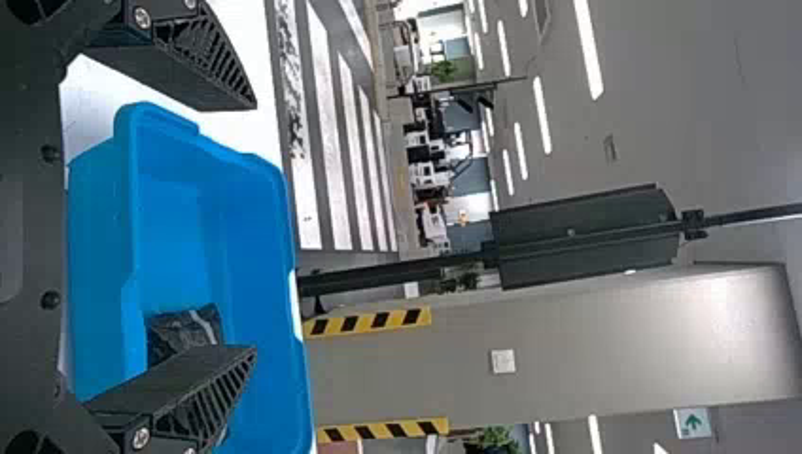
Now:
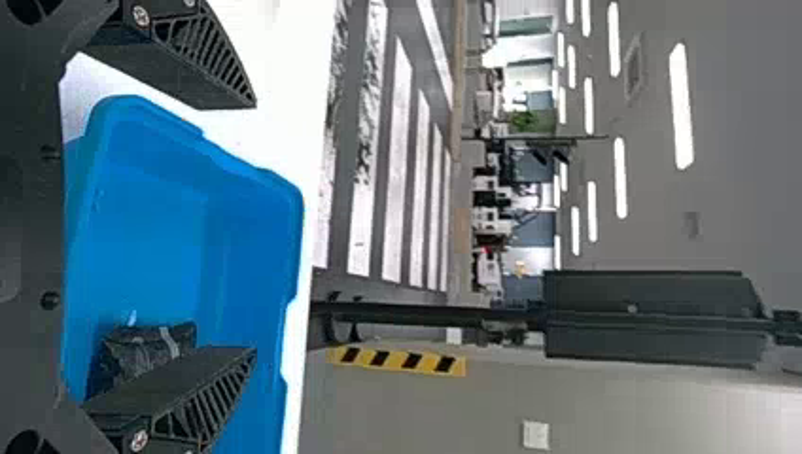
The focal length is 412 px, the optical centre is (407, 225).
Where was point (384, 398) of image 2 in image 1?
[360, 359]
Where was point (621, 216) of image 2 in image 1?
[547, 152]
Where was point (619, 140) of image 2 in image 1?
[537, 79]
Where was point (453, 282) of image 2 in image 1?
[402, 241]
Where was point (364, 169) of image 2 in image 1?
[297, 143]
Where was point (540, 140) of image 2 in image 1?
[463, 89]
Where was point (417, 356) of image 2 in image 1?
[383, 315]
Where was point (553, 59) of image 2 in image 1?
[463, 5]
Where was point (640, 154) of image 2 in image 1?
[556, 90]
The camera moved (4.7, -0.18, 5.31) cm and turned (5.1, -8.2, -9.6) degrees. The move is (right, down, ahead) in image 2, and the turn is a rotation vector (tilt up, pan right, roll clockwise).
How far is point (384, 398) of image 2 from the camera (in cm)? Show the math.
Match in image 1: (360, 359)
Lens distortion: small
Without the rotation = (360, 359) rotated by (-5.1, 8.2, 9.6) degrees = (393, 394)
Shift in x = 393 - 384 = 9 px, too small to triangulate
Estimated depth ≈ 233.3 cm
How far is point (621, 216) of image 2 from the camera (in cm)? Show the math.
Match in image 1: (547, 152)
Lens distortion: small
Without the rotation = (547, 152) rotated by (-5.1, 8.2, 9.6) degrees = (623, 216)
Shift in x = 623 - 621 = 2 px, too small to triangulate
Estimated depth ≈ 639.7 cm
